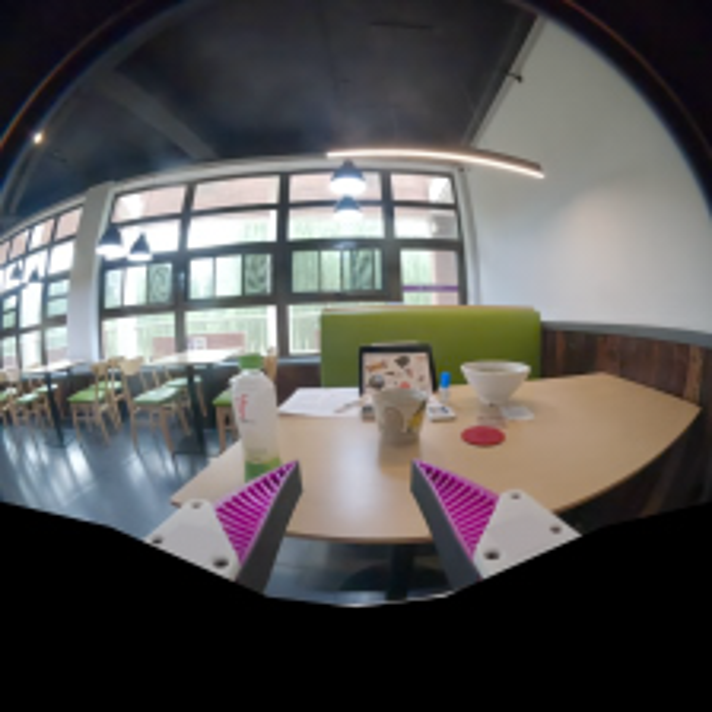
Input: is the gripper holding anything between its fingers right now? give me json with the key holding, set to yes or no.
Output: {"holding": "no"}
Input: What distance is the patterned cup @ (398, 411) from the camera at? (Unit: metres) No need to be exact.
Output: about 0.48 metres
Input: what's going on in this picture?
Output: a gripper with two purple-ribbed fingers faces a wooden table in a cafe-like room, with a bottle, a patterned cup, a white bowl and a red disc on it.
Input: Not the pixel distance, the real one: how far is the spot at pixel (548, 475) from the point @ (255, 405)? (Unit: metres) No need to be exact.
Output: about 0.42 metres
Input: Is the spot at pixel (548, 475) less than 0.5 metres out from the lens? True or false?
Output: true
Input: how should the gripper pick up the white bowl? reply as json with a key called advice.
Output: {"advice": "pinch the rim gently with one finger inside and one outside, and keep it level while lifting in case there's something in it"}
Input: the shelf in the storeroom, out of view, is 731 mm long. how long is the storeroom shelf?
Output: 731 mm
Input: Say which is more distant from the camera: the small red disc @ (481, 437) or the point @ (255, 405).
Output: the small red disc
